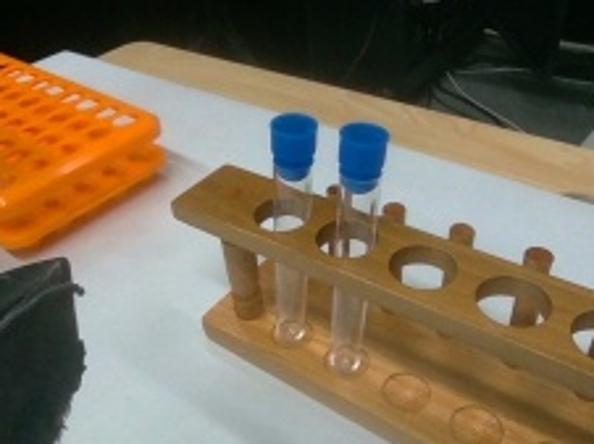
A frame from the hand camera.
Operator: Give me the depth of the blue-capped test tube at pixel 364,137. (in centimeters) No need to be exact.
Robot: Approx. 18 centimeters
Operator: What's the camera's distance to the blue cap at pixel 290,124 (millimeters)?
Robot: Approx. 193 millimeters
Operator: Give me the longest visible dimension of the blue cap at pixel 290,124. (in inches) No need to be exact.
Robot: Approx. 1 inch
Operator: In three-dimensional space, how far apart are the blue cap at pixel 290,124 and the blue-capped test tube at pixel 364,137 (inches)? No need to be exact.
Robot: Approx. 1 inch
